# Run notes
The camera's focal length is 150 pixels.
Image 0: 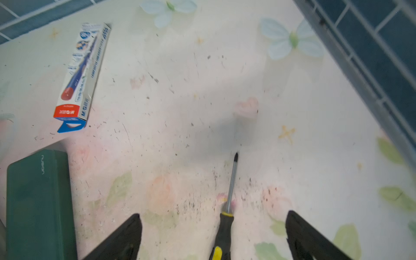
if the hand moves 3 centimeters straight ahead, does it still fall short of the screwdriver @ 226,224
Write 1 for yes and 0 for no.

1

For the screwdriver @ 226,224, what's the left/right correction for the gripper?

right 1.7 centimeters

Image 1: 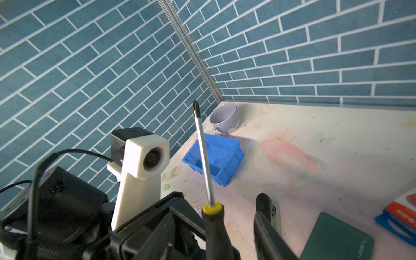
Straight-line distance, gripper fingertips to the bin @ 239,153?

38.2 centimeters

